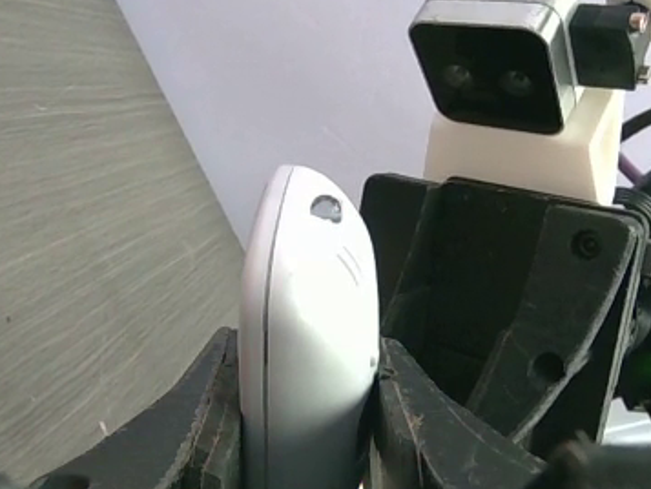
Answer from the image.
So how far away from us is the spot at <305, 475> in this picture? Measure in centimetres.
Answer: 10.1 cm
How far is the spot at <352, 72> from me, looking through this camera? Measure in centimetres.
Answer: 72.0 cm
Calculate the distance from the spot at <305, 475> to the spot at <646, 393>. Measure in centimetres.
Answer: 24.5 cm
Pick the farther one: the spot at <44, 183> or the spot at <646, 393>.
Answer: the spot at <44, 183>
